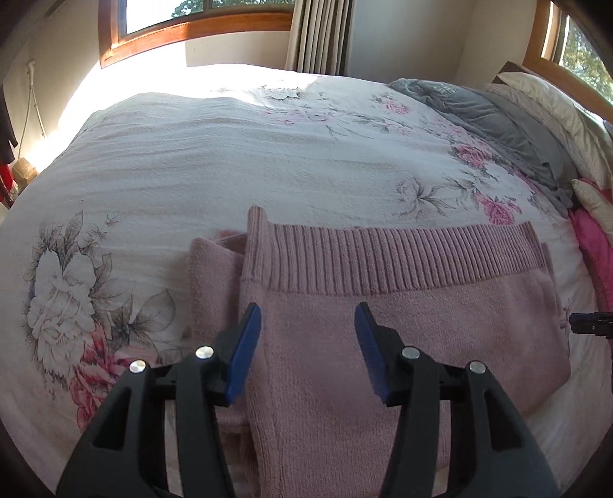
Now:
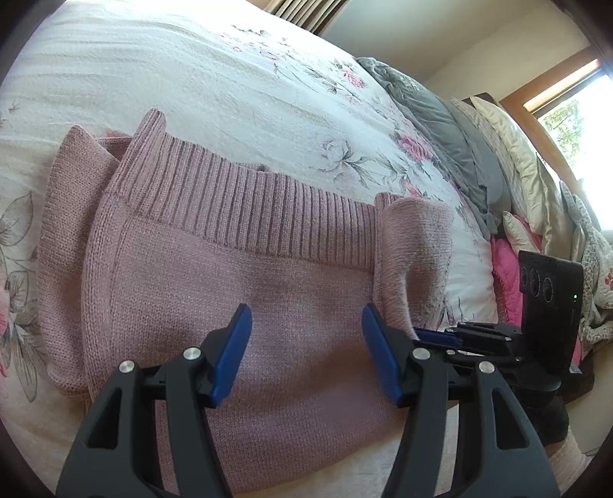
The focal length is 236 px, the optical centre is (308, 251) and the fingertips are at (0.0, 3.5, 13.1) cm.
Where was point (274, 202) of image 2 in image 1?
[374, 251]
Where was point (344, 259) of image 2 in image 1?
[440, 280]
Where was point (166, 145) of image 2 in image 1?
[272, 232]
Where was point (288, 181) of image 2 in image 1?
[379, 232]
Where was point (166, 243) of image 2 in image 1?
[298, 306]
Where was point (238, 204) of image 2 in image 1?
[346, 260]
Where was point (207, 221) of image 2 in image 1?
[325, 281]
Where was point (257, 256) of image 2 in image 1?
[373, 297]
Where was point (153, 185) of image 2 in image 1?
[275, 265]
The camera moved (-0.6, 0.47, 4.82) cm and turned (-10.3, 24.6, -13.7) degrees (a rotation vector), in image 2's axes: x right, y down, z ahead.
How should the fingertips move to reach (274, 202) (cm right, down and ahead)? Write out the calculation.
In image 1: (374, 251)
Lens distortion: too large to triangulate
Depth by eye ~ 18.6 cm
Right of the camera = (x - centre x) * depth / focal length = (274 - 308) * 18.6 / 236 = -2.7 cm
Down from the camera = (y - centre y) * depth / focal length = (202 - 251) * 18.6 / 236 = -3.9 cm
From the fingertips = (right, down, depth) - fingertips = (-2.7, -3.9, 18.6) - (0.0, 3.5, 13.1) = (-2.7, -7.4, 5.5) cm
Would closing now pinch that exact spot? no
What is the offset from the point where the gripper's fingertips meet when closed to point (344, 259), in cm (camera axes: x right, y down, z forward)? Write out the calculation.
In image 1: (440, 280)
Lens distortion: too large to triangulate
Depth by eye ~ 20.8 cm
Right of the camera = (x - centre x) * depth / focal length = (344 - 308) * 20.8 / 236 = 3.2 cm
Down from the camera = (y - centre y) * depth / focal length = (259 - 251) * 20.8 / 236 = 0.7 cm
From the fingertips = (right, down, depth) - fingertips = (3.2, 0.7, 20.8) - (0.0, 3.5, 13.1) = (3.2, -2.8, 7.7) cm
Would closing now pinch that exact spot? no
